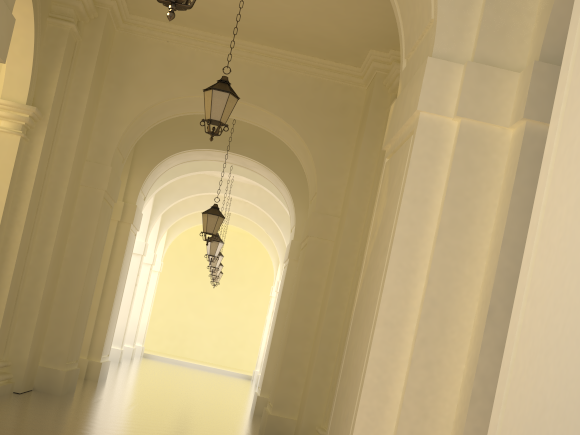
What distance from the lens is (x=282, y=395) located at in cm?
1483

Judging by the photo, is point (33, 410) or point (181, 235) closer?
point (33, 410)

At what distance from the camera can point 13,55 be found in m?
12.8

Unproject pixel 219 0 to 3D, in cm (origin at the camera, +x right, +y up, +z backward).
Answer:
(-109, 332, -1382)

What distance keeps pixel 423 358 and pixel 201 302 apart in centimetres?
3540

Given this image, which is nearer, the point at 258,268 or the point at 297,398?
the point at 297,398

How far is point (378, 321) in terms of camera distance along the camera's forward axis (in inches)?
260

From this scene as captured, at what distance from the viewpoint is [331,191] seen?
1537 cm

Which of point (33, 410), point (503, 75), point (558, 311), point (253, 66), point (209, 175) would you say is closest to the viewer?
point (558, 311)

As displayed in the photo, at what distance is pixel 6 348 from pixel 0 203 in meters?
2.32

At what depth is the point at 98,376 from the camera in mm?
18946

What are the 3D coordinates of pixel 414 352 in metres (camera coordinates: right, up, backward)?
(0.93, -1.01, -6.48)

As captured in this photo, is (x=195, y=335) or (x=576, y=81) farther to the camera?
(x=195, y=335)

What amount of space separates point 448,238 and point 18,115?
8291mm

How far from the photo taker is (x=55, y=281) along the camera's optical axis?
14567 mm

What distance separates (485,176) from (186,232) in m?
35.7

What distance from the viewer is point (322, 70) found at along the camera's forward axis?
1552 centimetres

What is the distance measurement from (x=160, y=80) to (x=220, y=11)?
6.00 ft

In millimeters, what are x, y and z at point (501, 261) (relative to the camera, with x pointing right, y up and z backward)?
(1520, -320, -6320)

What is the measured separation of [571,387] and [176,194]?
1041 inches

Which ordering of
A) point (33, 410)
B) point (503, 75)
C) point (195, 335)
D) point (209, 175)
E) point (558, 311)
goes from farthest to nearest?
point (195, 335)
point (209, 175)
point (33, 410)
point (503, 75)
point (558, 311)

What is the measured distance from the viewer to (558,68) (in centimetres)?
649

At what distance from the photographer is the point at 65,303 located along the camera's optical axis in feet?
48.4
